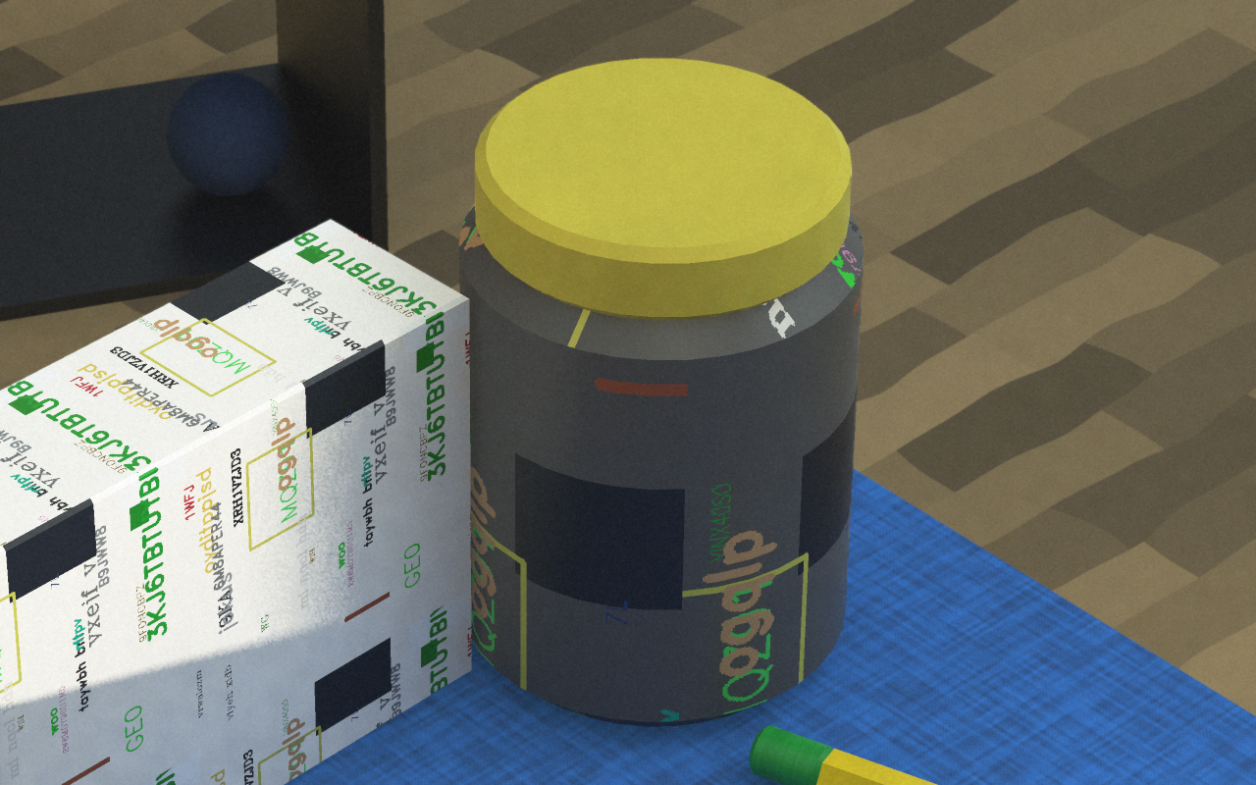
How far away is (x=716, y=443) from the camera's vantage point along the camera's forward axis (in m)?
0.824

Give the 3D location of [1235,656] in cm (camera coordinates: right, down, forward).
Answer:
(29.2, 12.7, 227.1)

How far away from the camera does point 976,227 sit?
2.577 meters

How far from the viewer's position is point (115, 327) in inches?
97.90

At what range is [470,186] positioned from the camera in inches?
102.48

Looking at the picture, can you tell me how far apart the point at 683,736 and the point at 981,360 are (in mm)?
1619

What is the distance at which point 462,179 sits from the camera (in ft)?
8.561

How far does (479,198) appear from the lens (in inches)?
32.55

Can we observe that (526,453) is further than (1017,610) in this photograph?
No

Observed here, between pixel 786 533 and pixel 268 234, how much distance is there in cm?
171.9

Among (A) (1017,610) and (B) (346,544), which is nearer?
(B) (346,544)

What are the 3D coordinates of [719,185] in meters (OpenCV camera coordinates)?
(0.016, -0.036, 0.821)

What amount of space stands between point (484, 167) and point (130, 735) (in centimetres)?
11.6

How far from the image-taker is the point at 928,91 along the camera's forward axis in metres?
2.692

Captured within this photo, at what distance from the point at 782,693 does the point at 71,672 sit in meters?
0.147

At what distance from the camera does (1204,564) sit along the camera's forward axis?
233.1 cm

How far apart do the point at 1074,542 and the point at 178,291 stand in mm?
507

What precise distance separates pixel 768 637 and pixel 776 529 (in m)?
0.024

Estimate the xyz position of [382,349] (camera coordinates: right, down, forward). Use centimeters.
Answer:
(-4.3, -0.7, 81.9)

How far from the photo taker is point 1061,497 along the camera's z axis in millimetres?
2375
